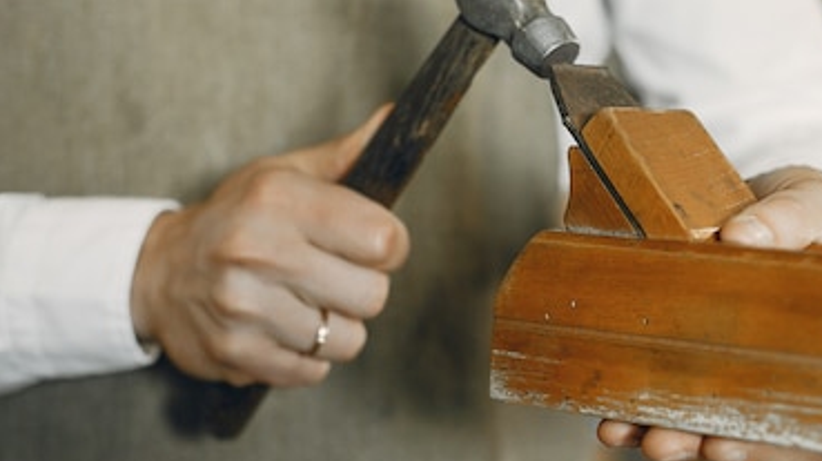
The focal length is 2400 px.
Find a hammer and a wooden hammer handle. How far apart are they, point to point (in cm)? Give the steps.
Hammer: pixel (437, 96), depth ≈ 94.6 cm
Wooden hammer handle: pixel (384, 170), depth ≈ 95.8 cm
Gap across the image ≈ 3.6 cm
Depth gap = 95.8 - 94.6 = 1.2 cm
Distance = sqrt(gap across the image^2 + depth gap^2) = sqrt(3.6^2 + 1.2^2) = 3.8 cm
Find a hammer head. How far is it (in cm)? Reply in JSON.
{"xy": [504, 3], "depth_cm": 91.7}
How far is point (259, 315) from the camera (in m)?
0.936
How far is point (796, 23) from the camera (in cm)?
111.8
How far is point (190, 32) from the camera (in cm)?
105.7
